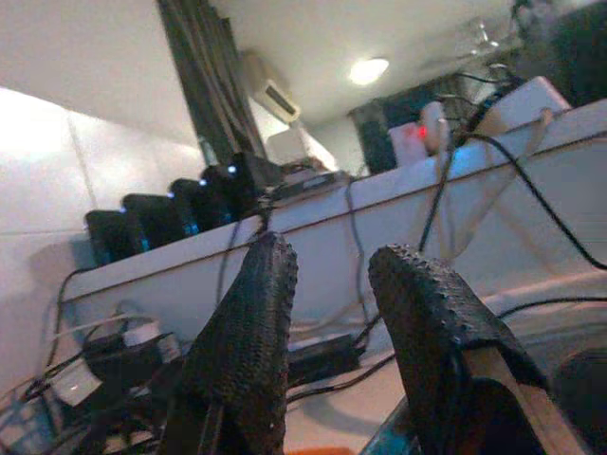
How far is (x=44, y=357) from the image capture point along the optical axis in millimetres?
587

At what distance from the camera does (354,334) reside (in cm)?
52.7

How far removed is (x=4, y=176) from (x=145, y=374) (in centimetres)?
41.3

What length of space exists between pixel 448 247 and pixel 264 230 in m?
0.238

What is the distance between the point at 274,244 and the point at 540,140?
485 mm

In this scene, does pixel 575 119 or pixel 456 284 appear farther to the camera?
pixel 575 119

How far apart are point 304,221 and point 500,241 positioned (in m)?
0.258

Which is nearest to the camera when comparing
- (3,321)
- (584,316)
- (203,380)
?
(203,380)

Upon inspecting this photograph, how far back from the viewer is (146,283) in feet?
2.032

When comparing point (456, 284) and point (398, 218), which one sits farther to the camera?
point (398, 218)

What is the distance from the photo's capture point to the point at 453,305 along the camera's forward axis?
69mm

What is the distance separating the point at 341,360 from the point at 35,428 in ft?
1.442

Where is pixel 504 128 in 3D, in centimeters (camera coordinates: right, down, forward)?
(24.2, -11.9, 46.5)

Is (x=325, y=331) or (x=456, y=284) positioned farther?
(x=325, y=331)

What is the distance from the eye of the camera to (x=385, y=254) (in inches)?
4.00

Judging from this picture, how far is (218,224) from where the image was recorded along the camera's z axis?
64.5cm

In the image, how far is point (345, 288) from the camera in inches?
21.05

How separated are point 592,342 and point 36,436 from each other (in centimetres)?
70.7

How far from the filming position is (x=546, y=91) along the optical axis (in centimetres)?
44.6

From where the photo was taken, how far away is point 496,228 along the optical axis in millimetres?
488

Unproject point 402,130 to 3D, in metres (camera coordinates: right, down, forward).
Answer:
(0.142, -0.140, 0.560)

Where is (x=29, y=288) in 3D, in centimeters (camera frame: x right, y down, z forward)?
(-43.6, 9.9, 60.3)

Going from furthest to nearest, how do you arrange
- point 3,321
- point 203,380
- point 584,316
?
point 3,321 > point 584,316 > point 203,380
